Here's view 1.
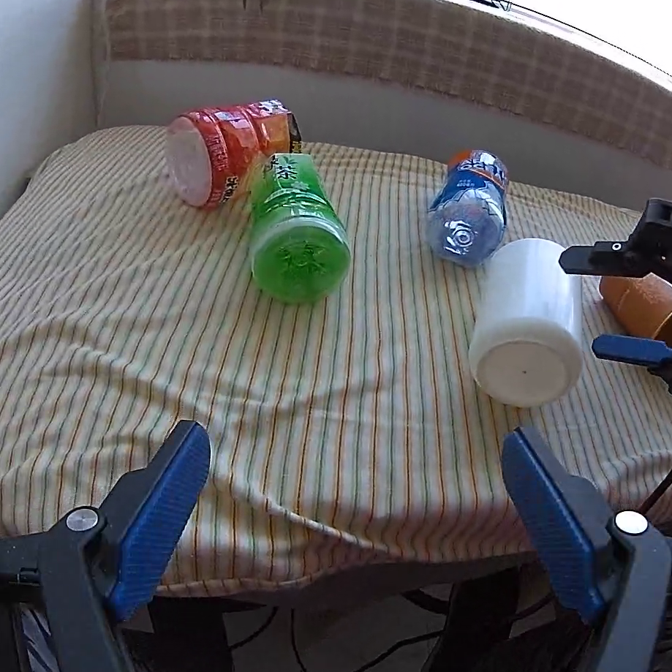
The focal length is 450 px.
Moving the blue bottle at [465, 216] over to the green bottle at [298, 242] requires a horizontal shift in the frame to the left.
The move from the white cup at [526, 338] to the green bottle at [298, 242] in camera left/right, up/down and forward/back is 12 centimetres to the left, 6 centimetres up and 4 centimetres forward.
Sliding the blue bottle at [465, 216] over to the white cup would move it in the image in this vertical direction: down.
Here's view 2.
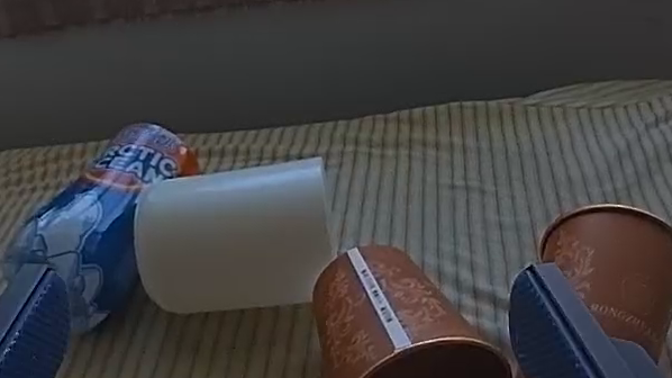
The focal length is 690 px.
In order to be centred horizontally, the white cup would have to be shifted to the right.
